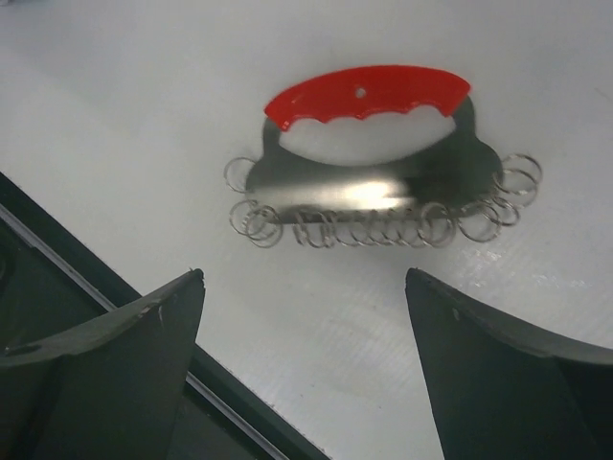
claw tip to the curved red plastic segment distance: 12.5 cm
